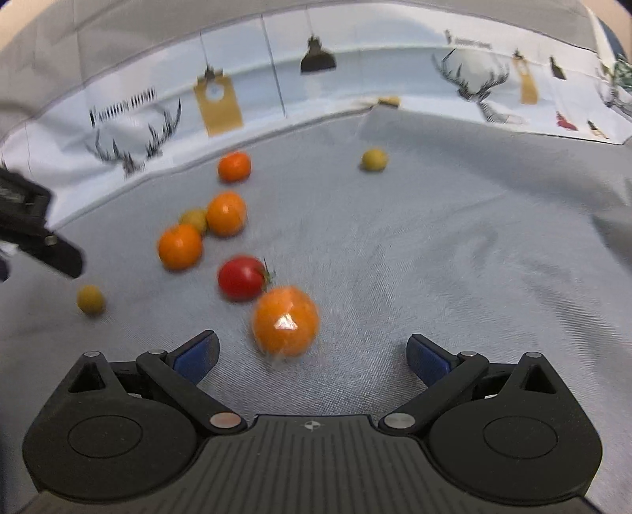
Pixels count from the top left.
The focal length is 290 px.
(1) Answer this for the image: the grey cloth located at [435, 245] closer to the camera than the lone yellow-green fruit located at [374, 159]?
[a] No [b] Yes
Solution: b
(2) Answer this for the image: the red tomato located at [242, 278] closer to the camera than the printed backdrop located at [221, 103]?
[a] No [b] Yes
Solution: b
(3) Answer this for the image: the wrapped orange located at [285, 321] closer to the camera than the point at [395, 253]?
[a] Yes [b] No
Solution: a
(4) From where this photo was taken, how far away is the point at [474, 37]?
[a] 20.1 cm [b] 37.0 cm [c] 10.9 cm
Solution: b
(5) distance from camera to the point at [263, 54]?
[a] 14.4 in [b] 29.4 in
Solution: a
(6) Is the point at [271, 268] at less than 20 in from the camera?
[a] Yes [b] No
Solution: a
